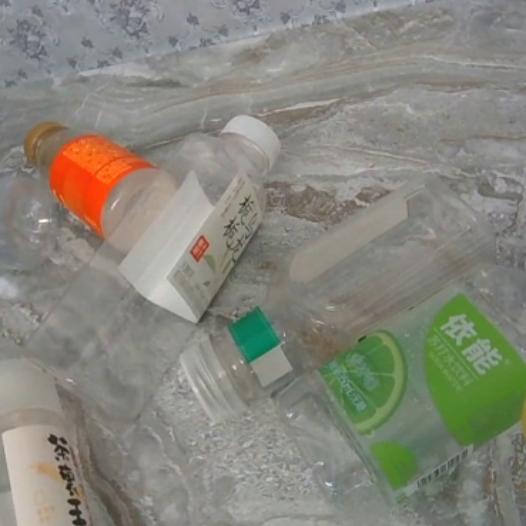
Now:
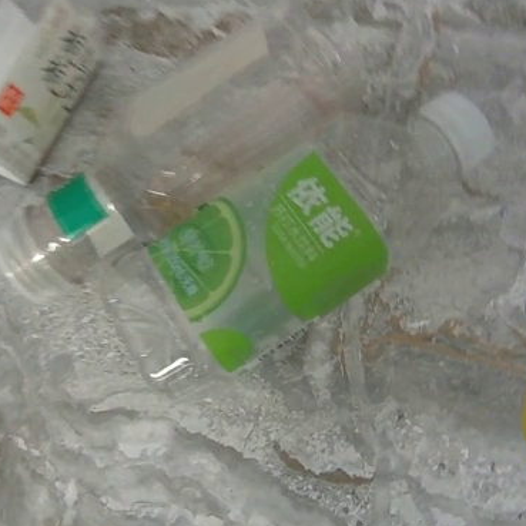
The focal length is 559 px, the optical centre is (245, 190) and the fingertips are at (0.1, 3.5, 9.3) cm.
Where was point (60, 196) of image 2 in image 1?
[240, 325]
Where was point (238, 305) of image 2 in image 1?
[402, 422]
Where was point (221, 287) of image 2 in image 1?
[386, 405]
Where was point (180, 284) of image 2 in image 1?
[349, 400]
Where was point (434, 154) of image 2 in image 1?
out of view
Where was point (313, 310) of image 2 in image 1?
[470, 435]
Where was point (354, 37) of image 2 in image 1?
[480, 207]
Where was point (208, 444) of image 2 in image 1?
out of view
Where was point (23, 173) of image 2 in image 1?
[198, 310]
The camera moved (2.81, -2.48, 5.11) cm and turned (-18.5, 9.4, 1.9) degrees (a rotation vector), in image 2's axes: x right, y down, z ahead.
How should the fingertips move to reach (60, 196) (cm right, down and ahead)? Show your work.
Same point in image 1: (240, 325)
Lens distortion: small
Corrected for the turn = (240, 325) rotated by (18.5, -9.4, -1.9) degrees = (149, 144)
Shift in x = 149 - 60 = 89 px
Pixels from centre = 149 - 245 = -96 px
Depth = (focal length · move right - pixels from centre · move ahead) / shift = (559 · 2.81 - (-96) · 5.11) / 89 = (1570.79 - (-490.56)) / 89 = 2061.35 / 89 = 23.2 cm
Right of the camera = (x - centre x) · depth / focal length = (60 - 245) · 23.2 / 559 = -7.7 cm
Down from the camera = (y - centre y) · depth / focal length = (196 - 190) · 23.2 / 559 = 0.2 cm
Offset = (right, down, depth) - fingertips = (-7.7, 0.2, 23.2) - (0.1, 3.5, 9.3) = (-7.8, -3.3, 13.9) cm
Between the fingers? no
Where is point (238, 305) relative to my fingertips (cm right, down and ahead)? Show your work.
Same point in image 1: (402, 422)
Lens distortion: small
Corrected for the turn = (402, 422) rotated by (18.5, -9.4, -1.9) degrees = (302, 222)
Shift in y = 222 - 305 = -83 px
Pixels from centre = 222 - 190 = 32 px
Depth = (focal length · move down - pixels from centre · move ahead) / shift = (559 · (-2.48) - 32 · 5.11) / (-83) = (-1386.32 - 163.52) / (-83) = -1549.84 / (-83) = 18.7 cm
Right of the camera = (x - centre x) · depth / focal length = (238 - 245) · 18.7 / 559 = -0.2 cm
Down from the camera = (y - centre y) · depth / focal length = (305 - 190) · 18.7 / 559 = 3.8 cm
Offset = (right, down, depth) - fingertips = (-0.2, 3.8, 18.7) - (0.1, 3.5, 9.3) = (-0.3, 0.3, 9.4) cm
Between the fingers? no
